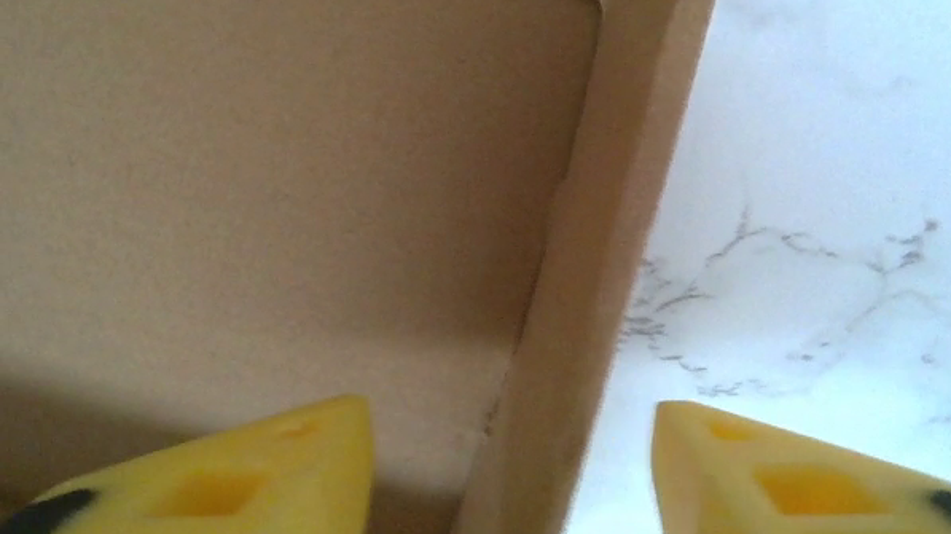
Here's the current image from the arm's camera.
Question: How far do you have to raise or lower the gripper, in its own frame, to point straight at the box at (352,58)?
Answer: 37mm up

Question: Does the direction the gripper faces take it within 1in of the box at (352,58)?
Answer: no

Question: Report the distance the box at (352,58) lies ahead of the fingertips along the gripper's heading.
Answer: roughly 78mm

